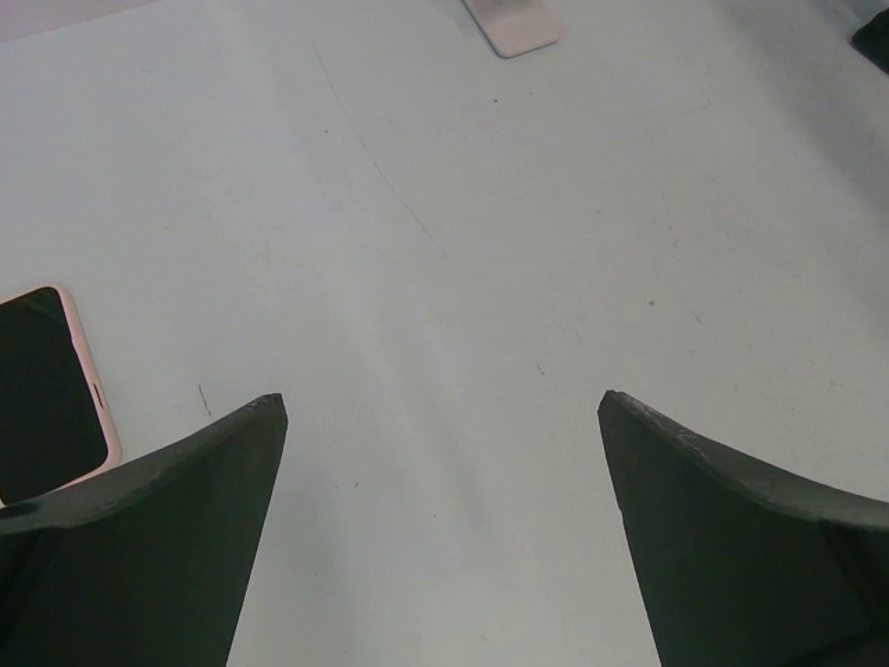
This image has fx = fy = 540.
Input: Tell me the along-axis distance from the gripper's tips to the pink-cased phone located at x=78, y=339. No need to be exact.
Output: 16cm.
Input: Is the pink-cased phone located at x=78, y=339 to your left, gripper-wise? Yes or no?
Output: Yes.
